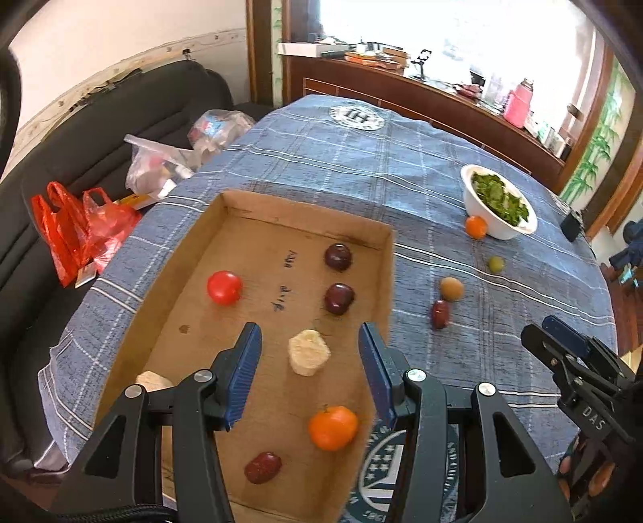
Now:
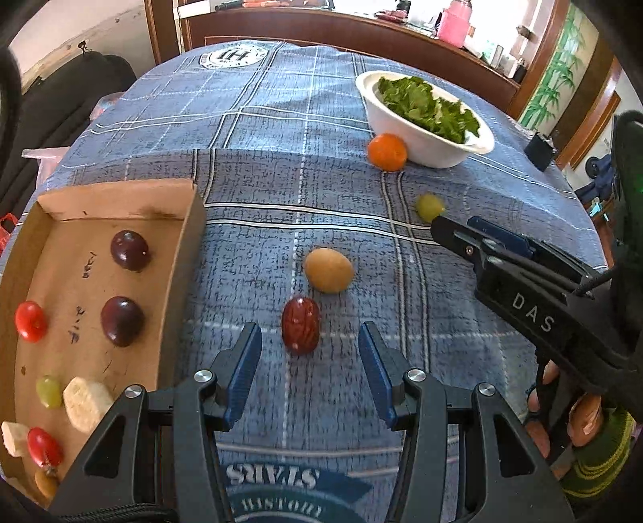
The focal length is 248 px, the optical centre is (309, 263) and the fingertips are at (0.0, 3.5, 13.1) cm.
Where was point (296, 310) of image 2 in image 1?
[440, 307]
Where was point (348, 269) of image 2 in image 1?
[462, 291]
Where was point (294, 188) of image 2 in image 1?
[428, 242]
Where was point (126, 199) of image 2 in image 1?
[328, 221]
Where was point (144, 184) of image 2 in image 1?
[349, 217]
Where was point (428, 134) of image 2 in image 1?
[499, 220]
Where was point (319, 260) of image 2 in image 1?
[448, 285]
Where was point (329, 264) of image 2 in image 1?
[454, 287]
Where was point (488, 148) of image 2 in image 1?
[533, 230]
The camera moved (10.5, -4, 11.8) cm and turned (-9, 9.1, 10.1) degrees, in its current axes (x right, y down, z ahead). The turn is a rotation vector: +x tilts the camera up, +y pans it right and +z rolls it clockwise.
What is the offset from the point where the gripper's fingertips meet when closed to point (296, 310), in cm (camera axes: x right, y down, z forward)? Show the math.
In image 1: (440, 307)
Lens distortion: too large to triangulate
Estimated depth ≈ 12.6 cm
Right of the camera = (x - centre x) × depth / focal length = (296 - 309) × 12.6 / 248 = -0.7 cm
Down from the camera = (y - centre y) × depth / focal length = (310 - 263) × 12.6 / 248 = 2.4 cm
From the fingertips = (right, down, depth) - fingertips = (-0.7, 2.4, 12.6) - (0.0, 3.5, 13.1) = (-0.7, -1.1, -0.5) cm
Between the fingers? maybe
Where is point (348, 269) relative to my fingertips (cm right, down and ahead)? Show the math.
In image 1: (462, 291)
Lens distortion: too large to triangulate
Estimated depth ≈ 13.8 cm
Right of the camera = (x - centre x) × depth / focal length = (348 - 309) × 13.8 / 248 = 2.2 cm
Down from the camera = (y - centre y) × depth / focal length = (269 - 263) × 13.8 / 248 = 0.3 cm
From the fingertips = (right, down, depth) - fingertips = (2.2, 0.3, 13.8) - (0.0, 3.5, 13.1) = (2.2, -3.2, 0.7) cm
Between the fingers? no
